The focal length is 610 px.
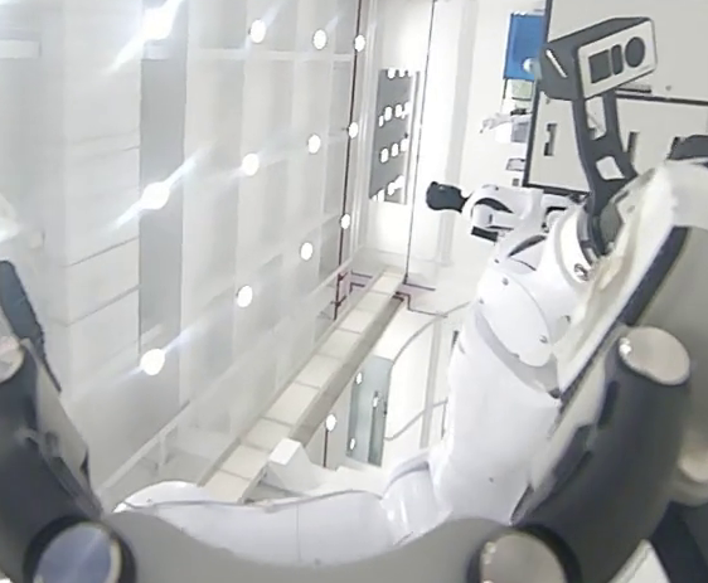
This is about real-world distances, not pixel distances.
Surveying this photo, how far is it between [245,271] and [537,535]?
18.626 feet

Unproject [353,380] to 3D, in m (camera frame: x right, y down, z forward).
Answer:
(0.052, 0.890, 6.568)

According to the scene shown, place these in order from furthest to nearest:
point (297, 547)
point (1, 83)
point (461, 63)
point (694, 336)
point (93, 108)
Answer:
1. point (461, 63)
2. point (93, 108)
3. point (1, 83)
4. point (297, 547)
5. point (694, 336)

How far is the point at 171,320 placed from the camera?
499.9 centimetres

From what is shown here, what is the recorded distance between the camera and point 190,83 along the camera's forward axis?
4.47 m

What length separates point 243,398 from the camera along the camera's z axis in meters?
6.00

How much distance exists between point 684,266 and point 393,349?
643.2 centimetres

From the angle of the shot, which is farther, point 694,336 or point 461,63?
point 461,63

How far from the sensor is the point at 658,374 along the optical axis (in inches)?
3.22

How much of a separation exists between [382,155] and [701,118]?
4.83m

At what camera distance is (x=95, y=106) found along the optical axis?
3.82 m

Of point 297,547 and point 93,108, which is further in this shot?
point 93,108

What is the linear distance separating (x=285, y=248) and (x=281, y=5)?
237.3cm

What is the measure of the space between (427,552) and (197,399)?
5.56 meters

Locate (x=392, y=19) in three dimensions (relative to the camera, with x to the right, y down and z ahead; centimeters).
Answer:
(49.7, -282.4, 601.0)

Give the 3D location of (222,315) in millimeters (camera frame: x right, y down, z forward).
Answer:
(-1122, 214, 5529)

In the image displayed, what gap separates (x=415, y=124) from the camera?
20.182 feet

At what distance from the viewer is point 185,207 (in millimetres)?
4787

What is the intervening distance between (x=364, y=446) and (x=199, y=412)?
6.107 feet

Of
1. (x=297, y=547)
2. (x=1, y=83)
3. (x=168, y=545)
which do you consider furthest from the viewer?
(x=1, y=83)

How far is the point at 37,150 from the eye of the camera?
3701 millimetres

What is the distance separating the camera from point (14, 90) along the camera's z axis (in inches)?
134.95

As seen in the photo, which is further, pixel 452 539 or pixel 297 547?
pixel 297 547
